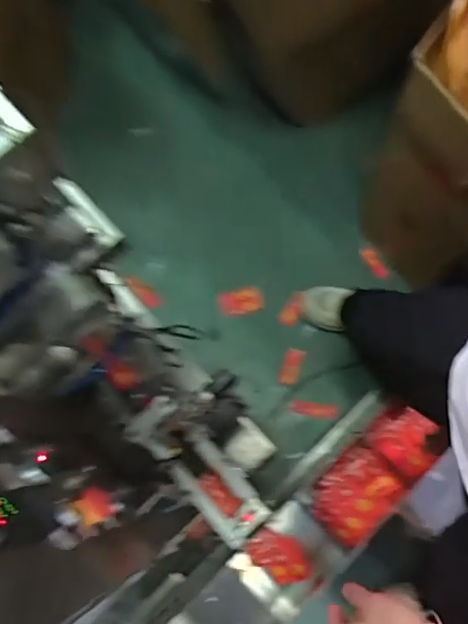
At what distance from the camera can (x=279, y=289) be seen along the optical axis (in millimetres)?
1441

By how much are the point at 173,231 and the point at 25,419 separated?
2.686 ft

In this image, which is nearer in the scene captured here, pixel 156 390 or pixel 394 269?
pixel 156 390

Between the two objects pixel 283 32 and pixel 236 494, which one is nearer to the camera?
pixel 236 494

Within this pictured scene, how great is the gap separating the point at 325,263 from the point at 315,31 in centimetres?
53.3

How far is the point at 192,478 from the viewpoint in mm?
779

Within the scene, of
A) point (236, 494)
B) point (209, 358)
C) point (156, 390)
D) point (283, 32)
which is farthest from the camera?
point (209, 358)

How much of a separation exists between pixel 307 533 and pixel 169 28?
3.489 ft

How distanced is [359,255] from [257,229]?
276mm

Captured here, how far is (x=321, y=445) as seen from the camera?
89.0 centimetres

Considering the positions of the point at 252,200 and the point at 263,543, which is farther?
the point at 252,200

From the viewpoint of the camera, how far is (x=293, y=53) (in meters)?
1.118

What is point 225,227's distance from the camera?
53.43 inches

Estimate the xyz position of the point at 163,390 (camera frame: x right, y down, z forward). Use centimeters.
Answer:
(-11.6, 13.6, 86.7)

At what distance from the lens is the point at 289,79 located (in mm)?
1198

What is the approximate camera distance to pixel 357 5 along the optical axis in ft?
3.285

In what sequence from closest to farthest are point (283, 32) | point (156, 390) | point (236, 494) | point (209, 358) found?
1. point (236, 494)
2. point (156, 390)
3. point (283, 32)
4. point (209, 358)

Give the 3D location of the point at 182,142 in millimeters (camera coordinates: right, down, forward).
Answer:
(-116, -399, 1290)

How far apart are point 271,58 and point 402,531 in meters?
1.088

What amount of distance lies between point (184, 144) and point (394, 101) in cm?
54.3

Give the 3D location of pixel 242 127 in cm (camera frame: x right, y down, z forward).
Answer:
(3.0, -43.4, 127.4)

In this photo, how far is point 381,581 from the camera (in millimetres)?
1075

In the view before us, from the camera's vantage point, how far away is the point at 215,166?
1274 mm
